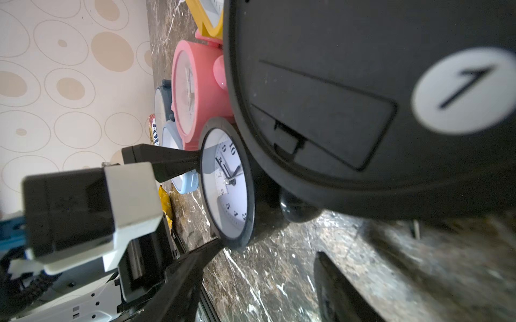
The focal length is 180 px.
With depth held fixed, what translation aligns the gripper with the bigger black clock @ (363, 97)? 0.026m right, 0.081m up
